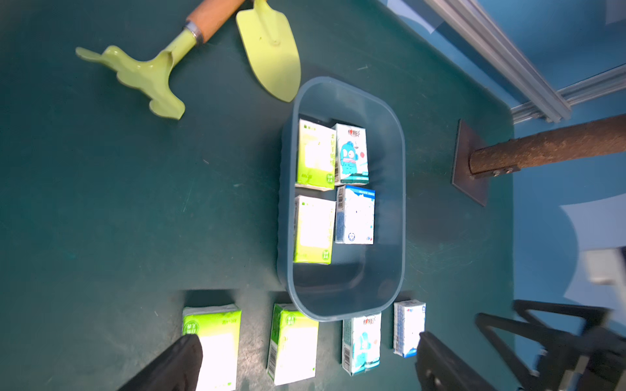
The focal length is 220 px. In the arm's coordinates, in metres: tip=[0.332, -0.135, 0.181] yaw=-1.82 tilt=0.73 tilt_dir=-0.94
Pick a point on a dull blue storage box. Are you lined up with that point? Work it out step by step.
Dull blue storage box: at (350, 288)
Going straight down, the gripper lands at: (234, 267)
Offset right in the image ~ 0.150 m
Offset up in the image ~ -0.038 m
Image right, in the arm's axes = (cos(yaw), sin(yaw)) = (cos(-1.82), sin(-1.82)) = (-0.247, -0.969)
Image up, in the arm's axes = (-sin(yaw), cos(yaw)) = (0.969, -0.247)
Move = offset right * image right + offset up * image up = 0.150 * (-0.247, -0.969) + (-0.038) * (0.969, -0.247) = (-0.074, -0.136) m
New position = tip + move = (0.332, -0.135) + (-0.074, -0.136) = (0.258, -0.271) m
Distance to move = sqrt((-0.074)**2 + (-0.136)**2) = 0.155 m
Lined up (within 0.02 m)? 0.155 >= 0.02, so no
